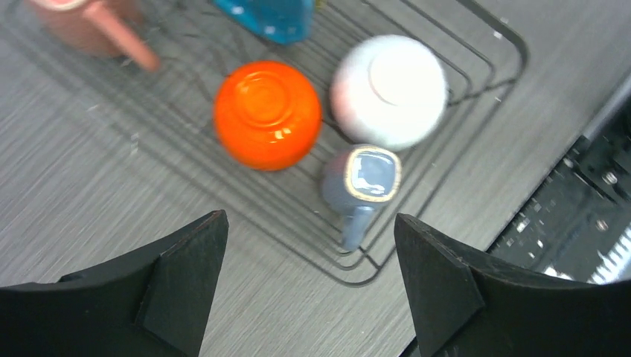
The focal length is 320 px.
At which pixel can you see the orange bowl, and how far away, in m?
(268,114), 0.285 m

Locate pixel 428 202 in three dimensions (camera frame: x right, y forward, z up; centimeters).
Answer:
(12.9, 36.4, -2.6)

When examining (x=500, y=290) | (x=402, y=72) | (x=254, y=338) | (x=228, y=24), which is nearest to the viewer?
(x=500, y=290)

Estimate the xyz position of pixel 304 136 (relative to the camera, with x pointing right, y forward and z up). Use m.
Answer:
(-0.010, 0.301, 0.040)

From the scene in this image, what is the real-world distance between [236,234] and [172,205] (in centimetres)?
7.7

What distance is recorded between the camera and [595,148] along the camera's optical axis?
0.37 metres

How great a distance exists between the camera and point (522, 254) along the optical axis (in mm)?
364

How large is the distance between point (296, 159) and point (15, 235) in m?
0.31

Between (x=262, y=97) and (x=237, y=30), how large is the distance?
0.445ft

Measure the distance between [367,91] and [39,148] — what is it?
0.36 metres

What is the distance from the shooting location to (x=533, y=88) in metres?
0.38

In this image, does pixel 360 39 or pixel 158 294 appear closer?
pixel 158 294

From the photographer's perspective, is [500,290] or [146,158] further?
[146,158]

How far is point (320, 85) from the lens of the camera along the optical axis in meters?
0.37

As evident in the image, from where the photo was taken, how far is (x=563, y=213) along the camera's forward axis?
0.37 metres

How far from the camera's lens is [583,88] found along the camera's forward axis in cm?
38.4

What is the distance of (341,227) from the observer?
0.36m

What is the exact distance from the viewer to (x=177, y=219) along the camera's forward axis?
0.35m
